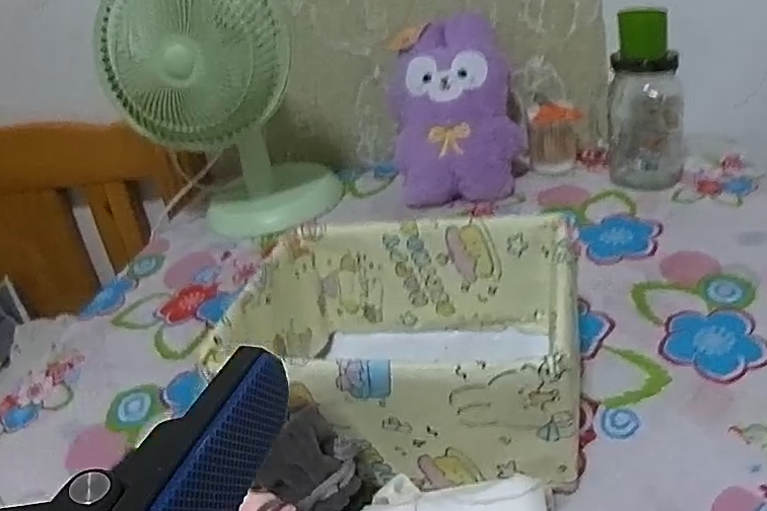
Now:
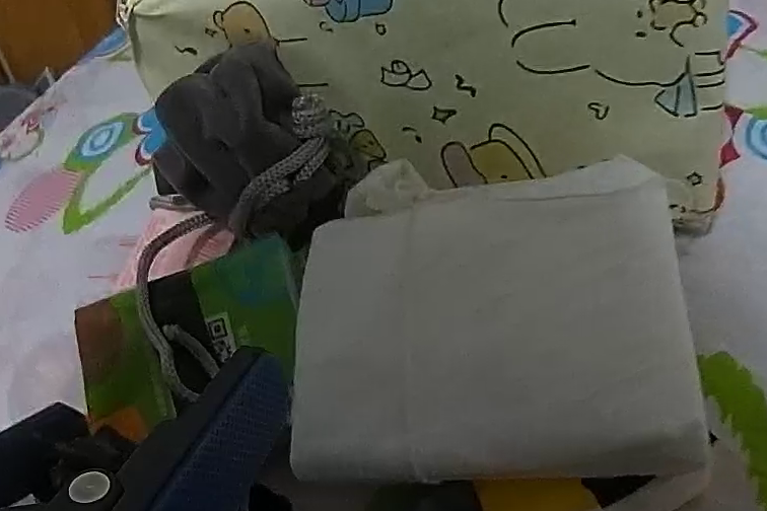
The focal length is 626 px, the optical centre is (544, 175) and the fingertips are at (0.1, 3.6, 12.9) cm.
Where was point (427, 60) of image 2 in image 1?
[409, 419]
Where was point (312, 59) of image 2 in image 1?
[340, 414]
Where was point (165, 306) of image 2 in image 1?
out of view
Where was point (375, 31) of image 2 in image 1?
[379, 405]
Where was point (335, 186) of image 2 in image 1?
[361, 484]
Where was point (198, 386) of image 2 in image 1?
out of view
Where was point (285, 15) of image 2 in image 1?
[324, 392]
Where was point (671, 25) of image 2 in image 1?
[540, 403]
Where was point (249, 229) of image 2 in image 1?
[313, 510]
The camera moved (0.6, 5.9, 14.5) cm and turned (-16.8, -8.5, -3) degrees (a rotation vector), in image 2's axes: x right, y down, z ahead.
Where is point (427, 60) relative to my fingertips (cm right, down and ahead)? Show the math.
In image 1: (409, 419)
Lens distortion: too large to triangulate
Depth ≈ 16.3 cm
Right of the camera = (x - centre x) * depth / focal length = (427 - 544) * 16.3 / 626 = -3.0 cm
Down from the camera = (y - centre y) * depth / focal length = (60 - 175) * 16.3 / 626 = -3.0 cm
Offset = (right, down, depth) - fingertips = (-3.0, -3.0, 16.3) - (0.1, 3.6, 12.9) = (-3.1, -6.6, 3.4) cm
If I closed now, would that point be between the fingertips? no
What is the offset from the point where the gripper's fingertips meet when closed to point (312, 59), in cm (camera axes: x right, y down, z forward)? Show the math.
In image 1: (340, 414)
Lens distortion: too large to triangulate
Depth ≈ 16.8 cm
Right of the camera ≈ -6.6 cm
Down from the camera ≈ -3.3 cm
Offset = (right, down, depth) - fingertips = (-6.6, -3.3, 16.8) - (0.1, 3.6, 12.9) = (-6.7, -6.9, 3.9) cm
If I closed now, would that point be between the fingertips? no
